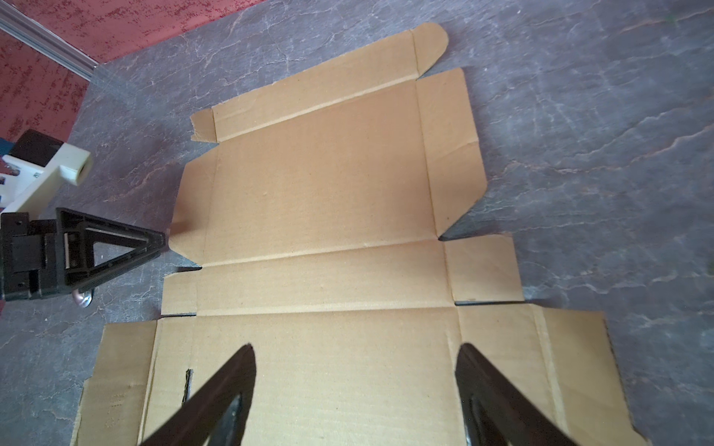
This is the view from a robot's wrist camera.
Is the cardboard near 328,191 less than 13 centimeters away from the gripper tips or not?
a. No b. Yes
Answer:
a
